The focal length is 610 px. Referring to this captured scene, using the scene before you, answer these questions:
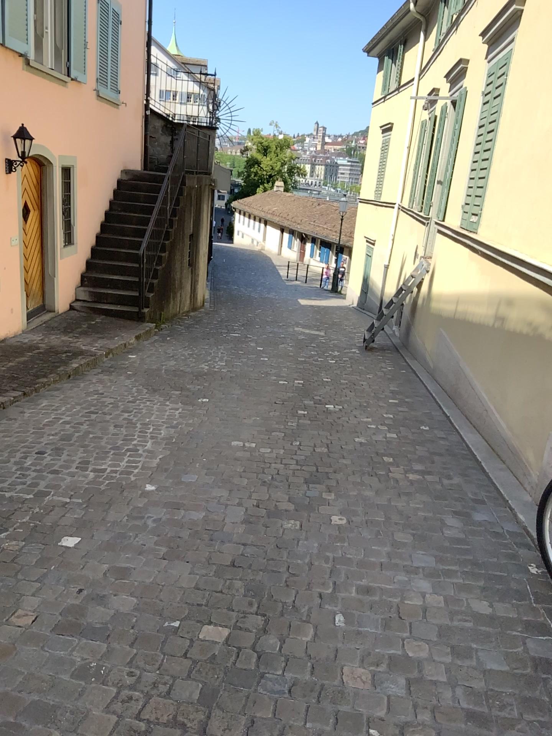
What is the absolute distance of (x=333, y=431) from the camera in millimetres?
4719

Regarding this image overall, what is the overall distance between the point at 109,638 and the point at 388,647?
1.01 m

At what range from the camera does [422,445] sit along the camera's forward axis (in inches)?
179

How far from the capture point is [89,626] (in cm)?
225

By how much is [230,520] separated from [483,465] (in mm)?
1906

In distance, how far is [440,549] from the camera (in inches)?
116

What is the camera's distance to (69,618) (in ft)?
7.54

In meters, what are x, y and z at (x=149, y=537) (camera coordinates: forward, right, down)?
(2.91, -0.61, 0.81)

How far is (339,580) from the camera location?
264 cm

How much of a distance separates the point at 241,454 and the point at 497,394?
189cm

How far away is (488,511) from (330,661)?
5.29 feet

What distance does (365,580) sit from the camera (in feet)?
8.69

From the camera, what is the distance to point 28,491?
10.9 feet

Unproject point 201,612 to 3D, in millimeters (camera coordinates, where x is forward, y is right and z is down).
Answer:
(2377, -294, 954)

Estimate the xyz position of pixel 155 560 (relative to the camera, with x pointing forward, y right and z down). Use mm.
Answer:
(2713, -539, 860)

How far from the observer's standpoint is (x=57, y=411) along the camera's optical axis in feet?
15.7

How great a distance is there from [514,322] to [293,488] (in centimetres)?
220

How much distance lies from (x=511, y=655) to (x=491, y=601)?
329 millimetres
